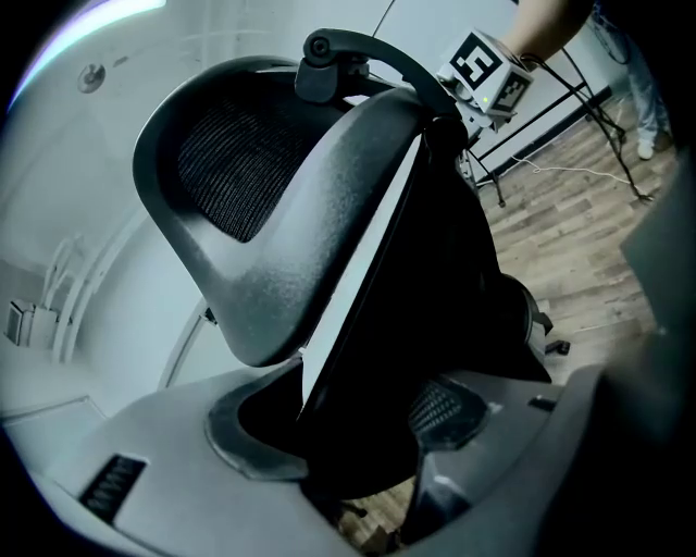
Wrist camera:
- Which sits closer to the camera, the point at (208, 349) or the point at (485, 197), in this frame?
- the point at (208, 349)
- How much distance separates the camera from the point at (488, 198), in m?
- 1.35 metres
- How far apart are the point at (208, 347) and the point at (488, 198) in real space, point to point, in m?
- 3.24 metres
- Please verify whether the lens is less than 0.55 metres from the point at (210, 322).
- no
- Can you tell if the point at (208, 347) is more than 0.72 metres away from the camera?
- yes
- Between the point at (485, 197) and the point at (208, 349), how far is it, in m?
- 3.28 metres
